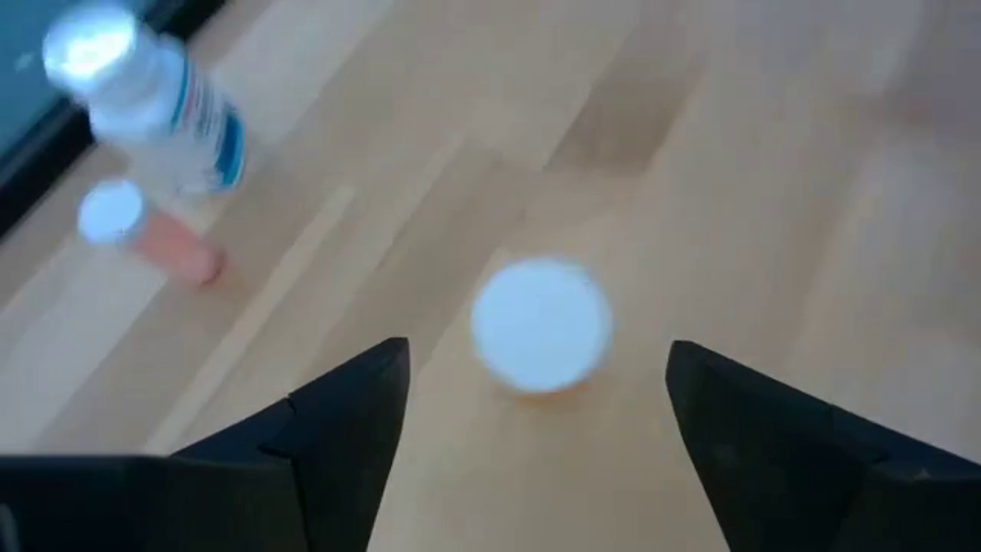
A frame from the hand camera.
If the white bottle near (154,94) were removed, would the number of items to the right of the gripper, from the camera's view, go down? Answer: No
If the robot exchanged the positions of the white bottle near (154,94) and the white cap near (538,324), would the white cap near (538,324) appear on the right or left of the white bottle near (154,94)? Answer: Left
Which side of the white cap near (538,324) is the pink bottle near (154,238) not on, right or left? Answer: Right
